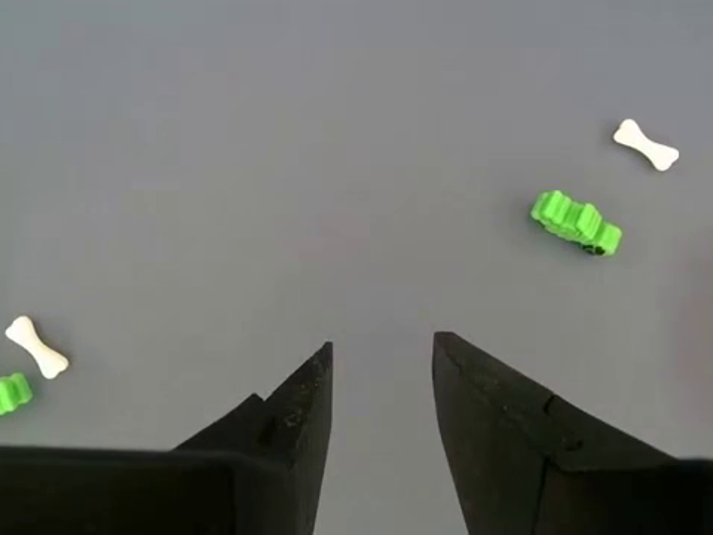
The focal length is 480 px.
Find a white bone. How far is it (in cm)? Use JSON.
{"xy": [664, 155], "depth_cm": 18.7}
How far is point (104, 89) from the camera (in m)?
0.182
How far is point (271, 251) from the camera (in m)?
0.182
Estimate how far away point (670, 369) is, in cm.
18.7
